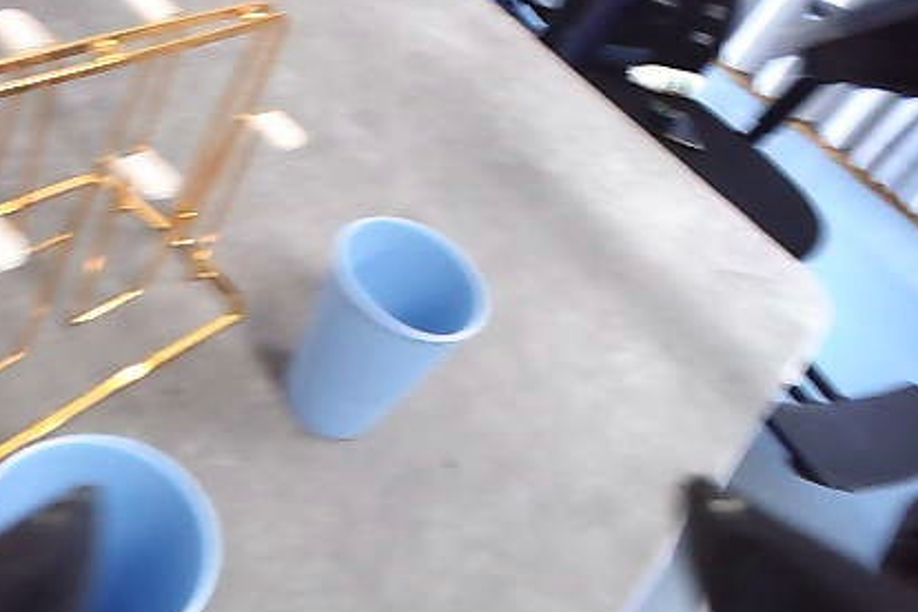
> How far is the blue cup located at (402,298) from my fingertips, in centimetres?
41.6 centimetres
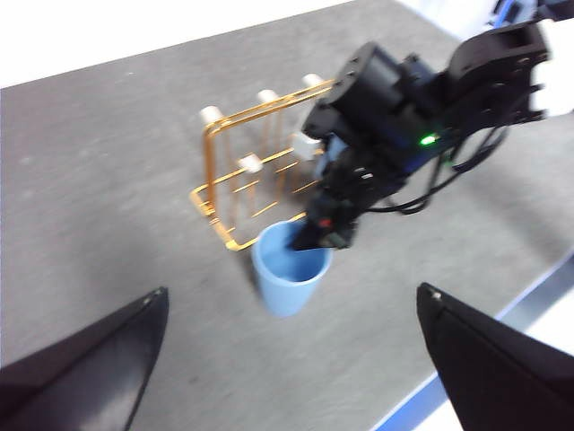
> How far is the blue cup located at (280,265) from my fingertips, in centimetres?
37.4 centimetres
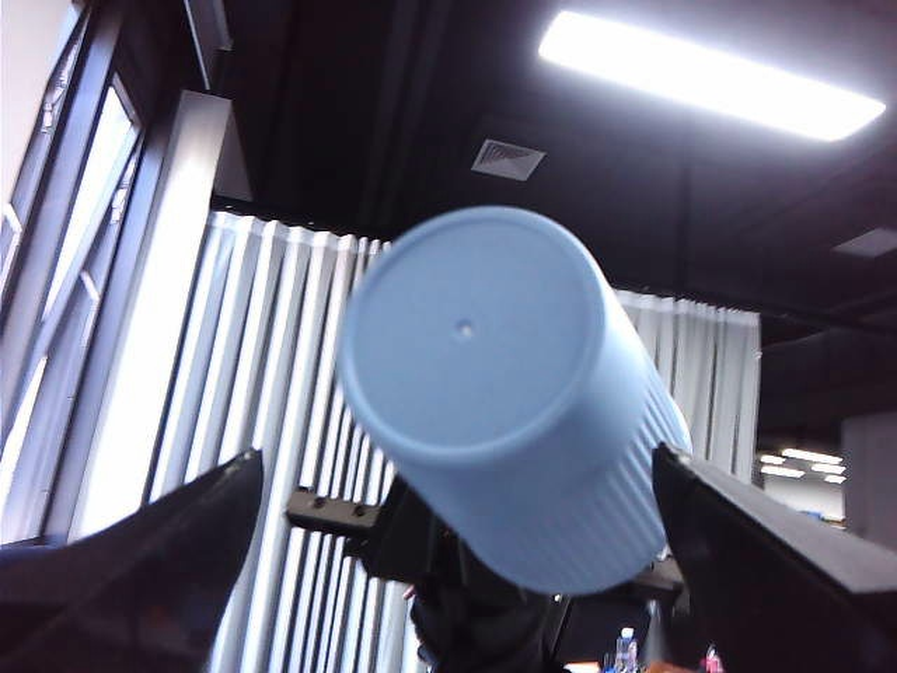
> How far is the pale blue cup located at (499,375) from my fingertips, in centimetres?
2.6 centimetres
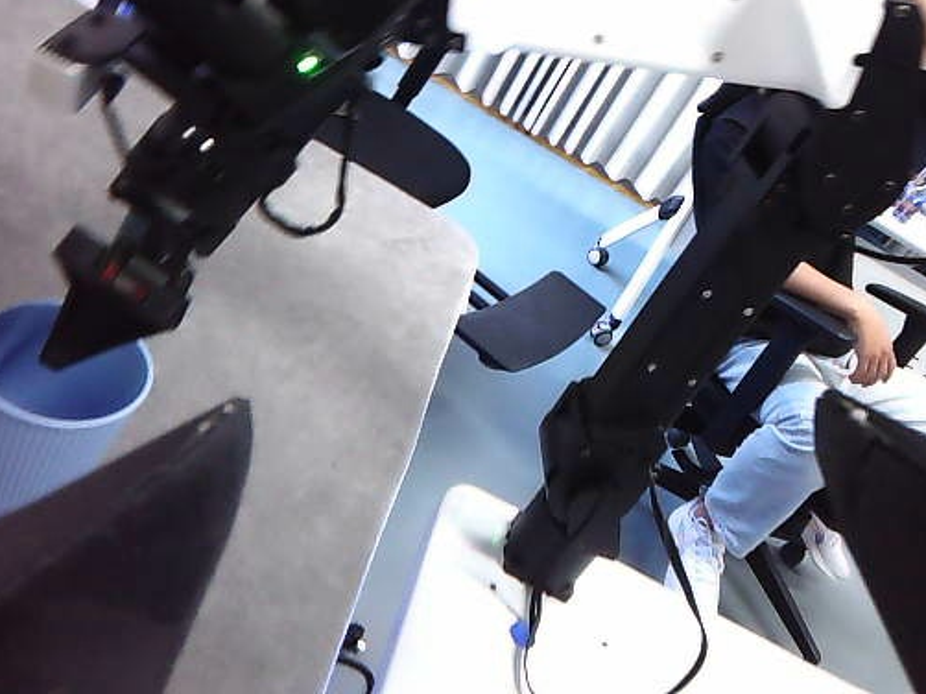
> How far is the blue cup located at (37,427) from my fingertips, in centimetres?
35.1 centimetres
